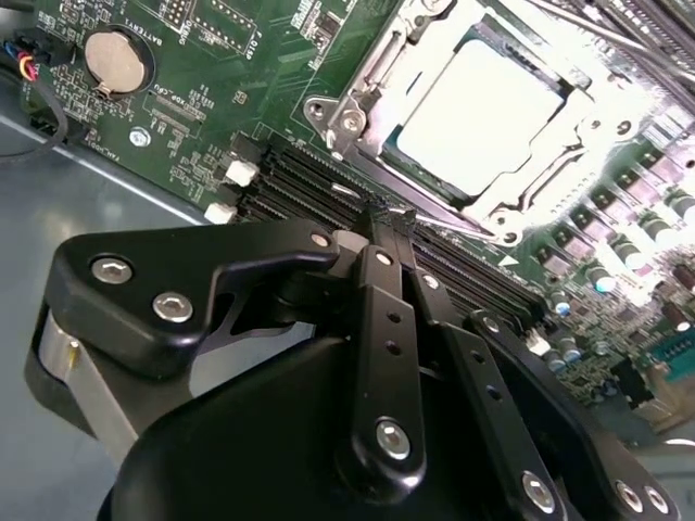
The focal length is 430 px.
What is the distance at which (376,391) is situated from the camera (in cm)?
7.0

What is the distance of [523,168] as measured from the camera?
6.13 inches

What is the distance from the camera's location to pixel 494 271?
18.9cm

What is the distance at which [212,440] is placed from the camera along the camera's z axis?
58 mm

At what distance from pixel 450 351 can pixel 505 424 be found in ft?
0.067

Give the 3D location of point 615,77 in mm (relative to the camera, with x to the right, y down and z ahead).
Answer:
(89, -60, 141)

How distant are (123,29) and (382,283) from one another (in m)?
0.123

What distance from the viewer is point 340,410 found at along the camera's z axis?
0.229ft

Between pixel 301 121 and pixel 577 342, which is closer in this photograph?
pixel 301 121

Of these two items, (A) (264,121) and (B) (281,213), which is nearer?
(A) (264,121)

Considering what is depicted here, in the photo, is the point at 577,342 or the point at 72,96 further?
the point at 577,342

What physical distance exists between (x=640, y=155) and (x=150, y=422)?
6.98 inches

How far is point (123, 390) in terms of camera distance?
66 millimetres

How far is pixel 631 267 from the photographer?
175mm

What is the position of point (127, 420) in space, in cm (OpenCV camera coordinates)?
(-3.2, 2.4, 6.3)

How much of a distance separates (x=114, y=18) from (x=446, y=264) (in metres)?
0.153

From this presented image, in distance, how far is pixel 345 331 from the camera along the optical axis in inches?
3.74

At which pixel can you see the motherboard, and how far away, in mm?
(218, 88), 153 mm
